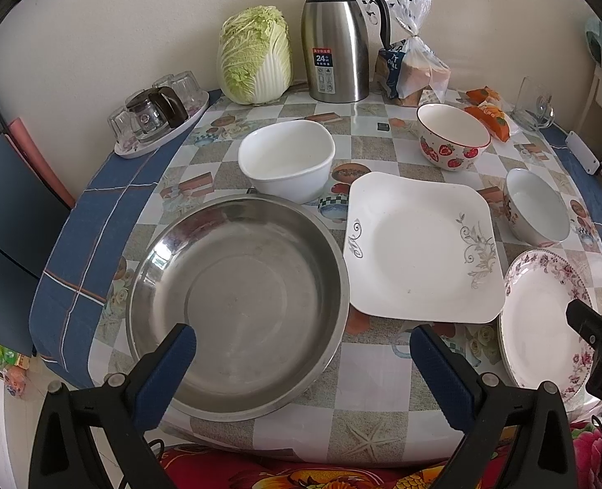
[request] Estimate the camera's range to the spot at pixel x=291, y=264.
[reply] 26.9 cm
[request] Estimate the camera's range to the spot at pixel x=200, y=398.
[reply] 19.0 cm
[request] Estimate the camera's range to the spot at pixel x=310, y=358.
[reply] 21.0 cm
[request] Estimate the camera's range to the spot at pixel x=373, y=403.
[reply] 18.3 cm
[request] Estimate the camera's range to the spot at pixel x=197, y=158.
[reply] 40.1 cm
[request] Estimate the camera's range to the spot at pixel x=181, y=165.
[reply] 39.9 cm
